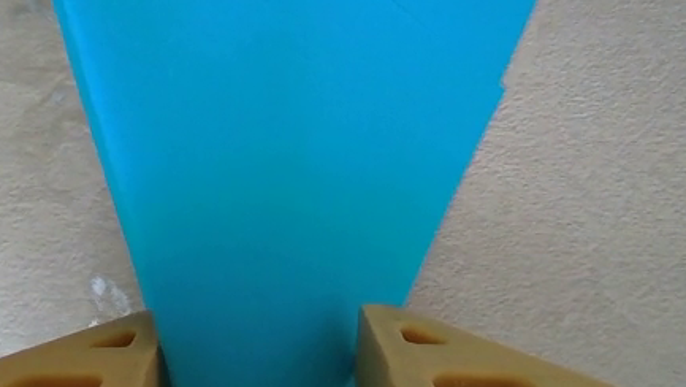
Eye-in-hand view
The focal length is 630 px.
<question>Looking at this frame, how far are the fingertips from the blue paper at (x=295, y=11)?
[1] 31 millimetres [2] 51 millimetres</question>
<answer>[2] 51 millimetres</answer>
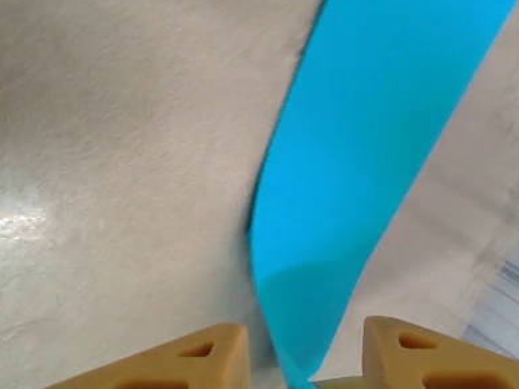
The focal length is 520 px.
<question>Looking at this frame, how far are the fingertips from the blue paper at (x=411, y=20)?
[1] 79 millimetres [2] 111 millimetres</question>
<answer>[2] 111 millimetres</answer>
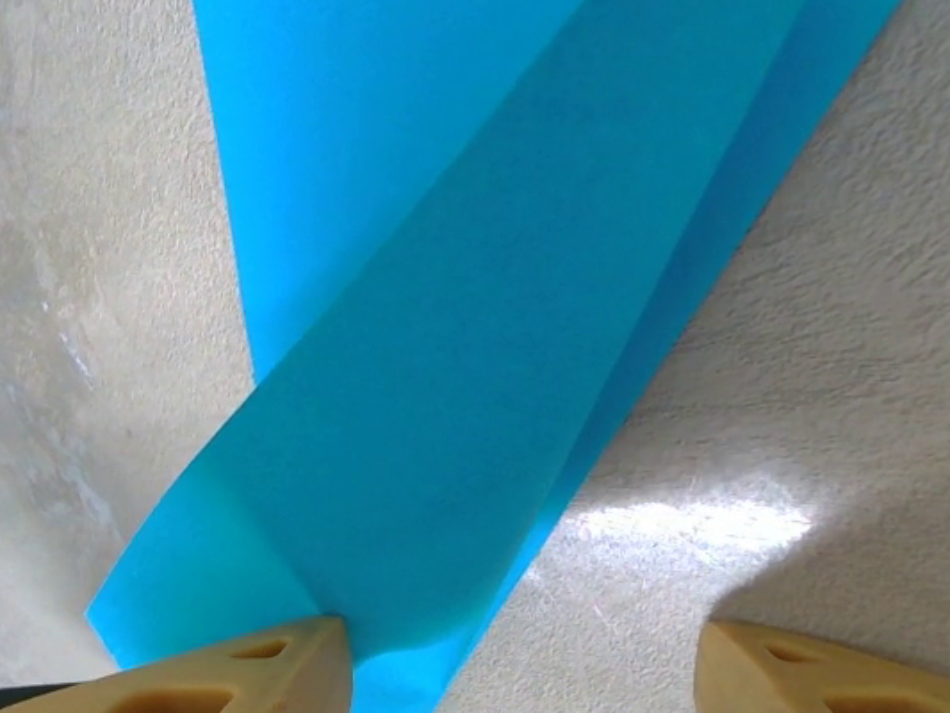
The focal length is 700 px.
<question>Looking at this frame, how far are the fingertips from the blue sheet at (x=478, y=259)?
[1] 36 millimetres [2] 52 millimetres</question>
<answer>[2] 52 millimetres</answer>
